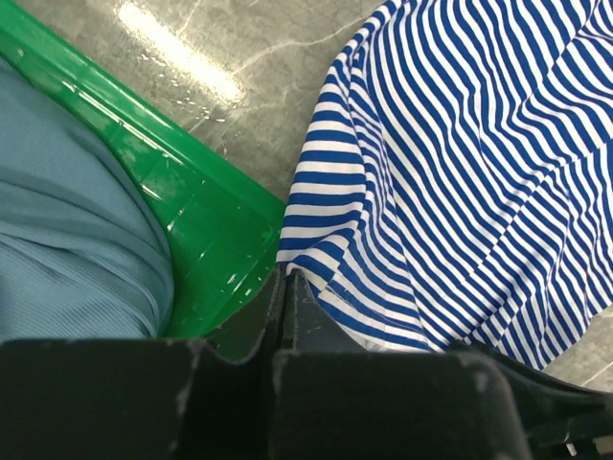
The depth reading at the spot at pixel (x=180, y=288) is 10 inches.
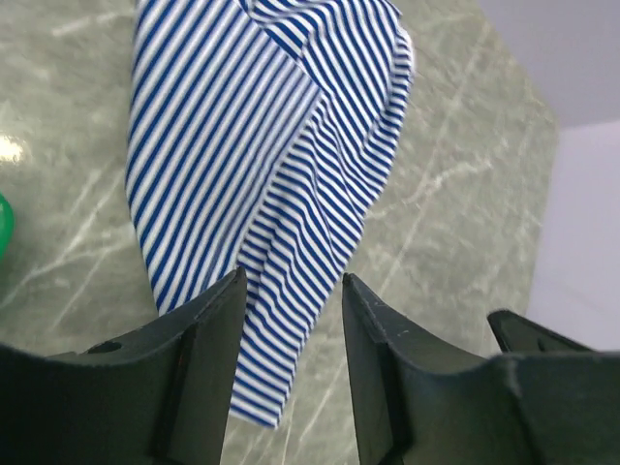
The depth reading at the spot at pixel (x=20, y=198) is 9 inches.
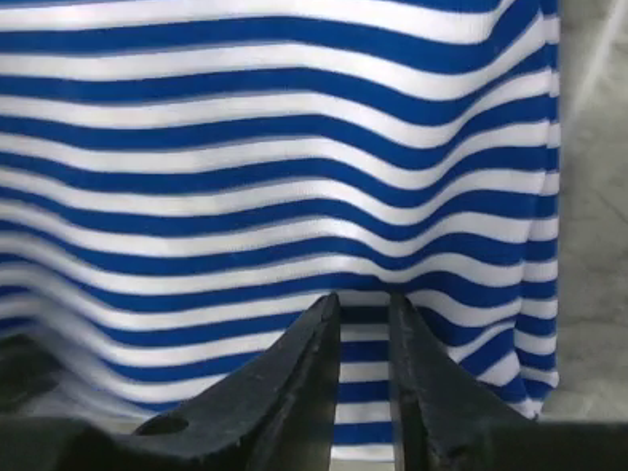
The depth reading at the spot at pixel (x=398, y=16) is 4 inches.
